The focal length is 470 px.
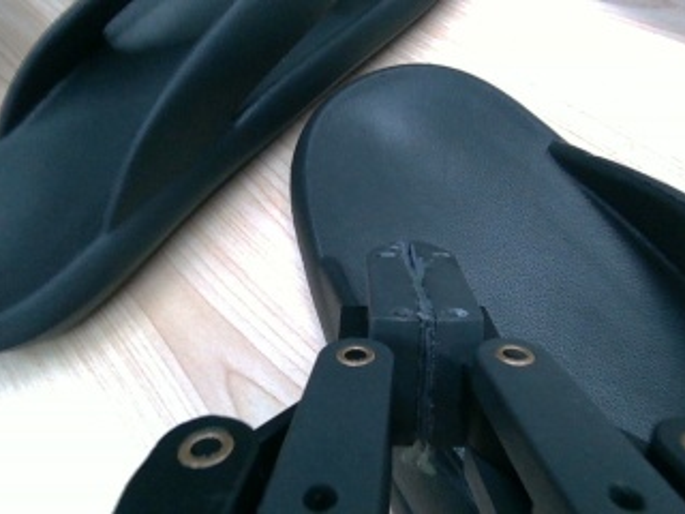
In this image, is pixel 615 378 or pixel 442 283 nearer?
pixel 442 283

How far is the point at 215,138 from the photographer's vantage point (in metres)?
0.170

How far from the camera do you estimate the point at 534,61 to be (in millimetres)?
183

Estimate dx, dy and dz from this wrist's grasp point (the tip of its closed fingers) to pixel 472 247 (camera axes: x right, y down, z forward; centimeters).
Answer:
(2.8, -1.2, 4.3)

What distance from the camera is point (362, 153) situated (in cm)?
17.4

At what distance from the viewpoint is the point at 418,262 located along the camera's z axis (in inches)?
3.94

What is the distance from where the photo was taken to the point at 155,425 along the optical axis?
16.1cm

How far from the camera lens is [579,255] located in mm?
144

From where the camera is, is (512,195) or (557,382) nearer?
(557,382)

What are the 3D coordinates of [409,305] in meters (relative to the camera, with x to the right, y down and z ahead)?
(0.012, 0.009, 0.083)

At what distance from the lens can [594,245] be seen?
5.69 inches

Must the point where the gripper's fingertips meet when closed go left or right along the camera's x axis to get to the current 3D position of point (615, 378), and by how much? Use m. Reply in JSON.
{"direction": "right", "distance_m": 0.057}

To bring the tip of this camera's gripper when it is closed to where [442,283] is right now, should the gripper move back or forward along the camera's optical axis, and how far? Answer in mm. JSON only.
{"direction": "back", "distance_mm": 22}

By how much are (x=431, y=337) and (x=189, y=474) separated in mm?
43

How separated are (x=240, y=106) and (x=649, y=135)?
5.78 inches

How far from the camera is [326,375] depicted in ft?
0.226

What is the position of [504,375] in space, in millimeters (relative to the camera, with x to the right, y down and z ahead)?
(24, 18, 67)

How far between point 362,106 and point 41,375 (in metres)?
0.158

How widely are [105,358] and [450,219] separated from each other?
0.445ft

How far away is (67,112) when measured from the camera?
19.6 cm

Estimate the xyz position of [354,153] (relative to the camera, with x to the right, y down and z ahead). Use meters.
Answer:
(0.005, -0.039, 0.174)

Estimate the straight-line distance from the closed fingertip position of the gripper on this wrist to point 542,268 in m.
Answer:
0.059

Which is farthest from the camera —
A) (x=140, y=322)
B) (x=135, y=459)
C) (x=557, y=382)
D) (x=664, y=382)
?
(x=140, y=322)

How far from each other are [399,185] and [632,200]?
0.076 m

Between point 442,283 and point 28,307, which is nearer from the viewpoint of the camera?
point 442,283

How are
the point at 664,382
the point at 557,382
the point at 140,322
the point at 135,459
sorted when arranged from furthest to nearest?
the point at 140,322 → the point at 135,459 → the point at 664,382 → the point at 557,382

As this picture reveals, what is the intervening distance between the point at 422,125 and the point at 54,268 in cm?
14.1
